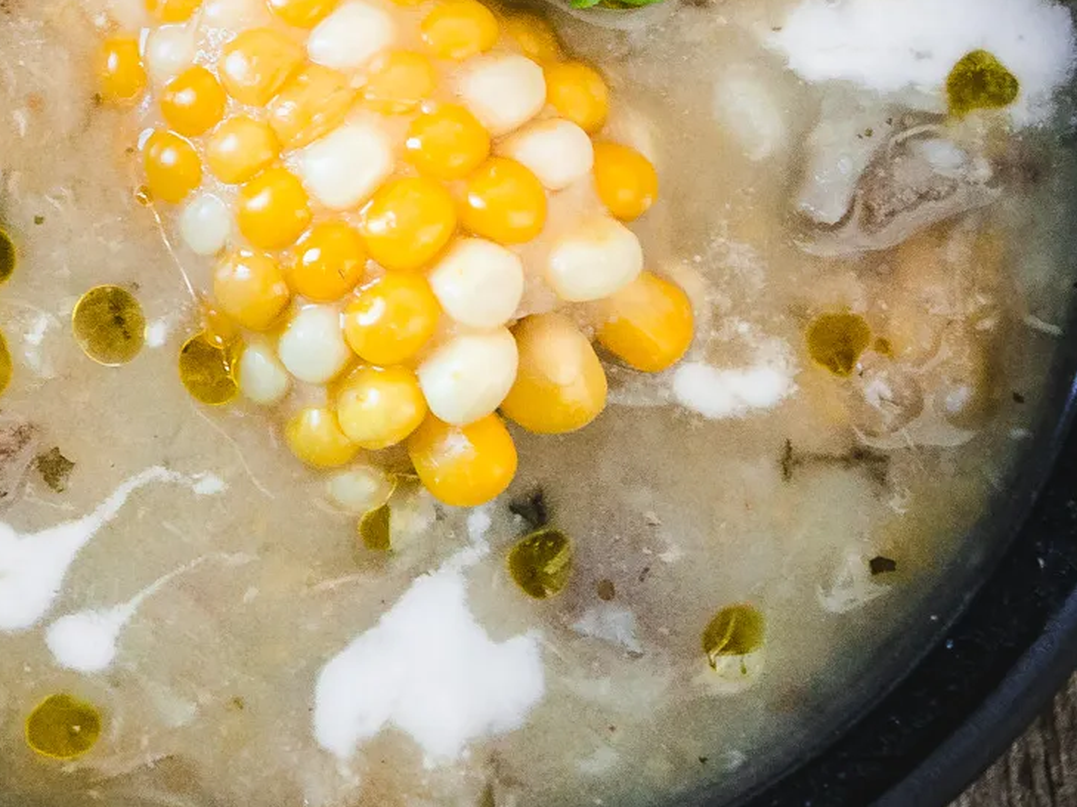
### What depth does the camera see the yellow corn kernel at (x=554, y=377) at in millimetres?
231 millimeters

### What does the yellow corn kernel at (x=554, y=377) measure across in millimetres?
9 millimeters

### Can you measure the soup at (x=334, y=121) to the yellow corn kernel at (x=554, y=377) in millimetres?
31 millimeters

